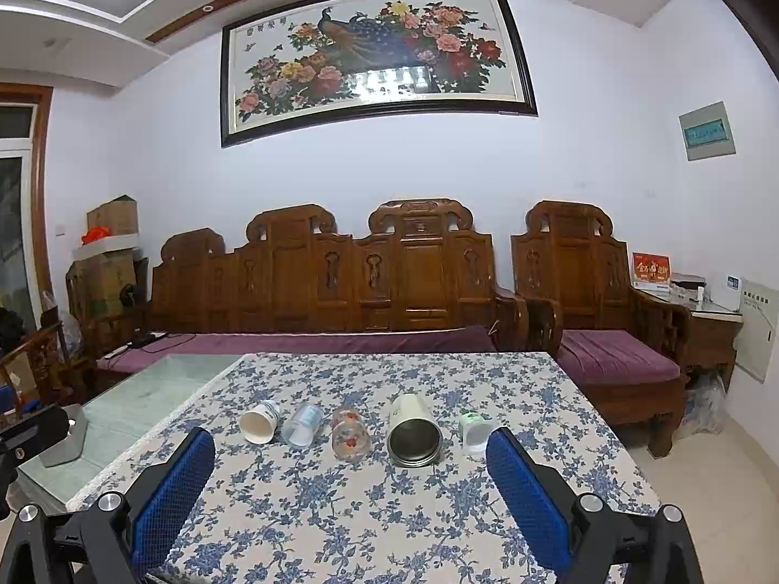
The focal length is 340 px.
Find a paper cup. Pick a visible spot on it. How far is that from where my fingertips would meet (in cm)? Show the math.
Where the fingertips would meet: pixel (352, 430), depth ~ 12.9 cm
Paper cup: pixel (259, 423), depth ~ 60.6 cm
Ahead = object depth - fingertip depth = 60.6 - 12.9 = 47.7 cm
Right of the fingertips ~ -17.3 cm
Down from the fingertips ~ 12.5 cm
Straight-line distance = sqrt(ahead**2 + right**2 + down**2) = sqrt(47.7**2 + (-17.3)**2 + 12.5**2) = 52.3 cm
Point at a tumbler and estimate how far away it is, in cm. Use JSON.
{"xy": [412, 433], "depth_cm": 53.3}
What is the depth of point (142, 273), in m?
2.059
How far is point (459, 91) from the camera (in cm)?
132.8
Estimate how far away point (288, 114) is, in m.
1.567
